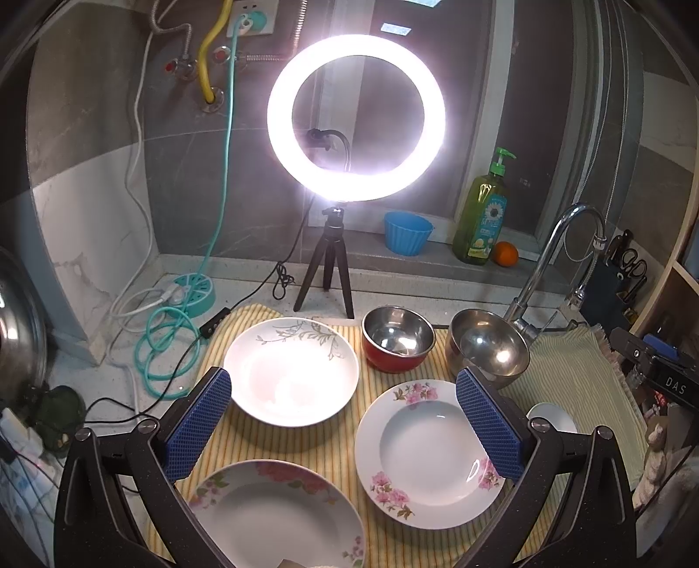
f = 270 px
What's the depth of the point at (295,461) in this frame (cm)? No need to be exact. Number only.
26
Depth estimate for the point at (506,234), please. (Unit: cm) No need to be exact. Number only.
70
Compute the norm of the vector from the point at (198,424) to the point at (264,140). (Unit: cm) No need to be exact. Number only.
47
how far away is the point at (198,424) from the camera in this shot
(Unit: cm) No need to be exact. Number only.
8
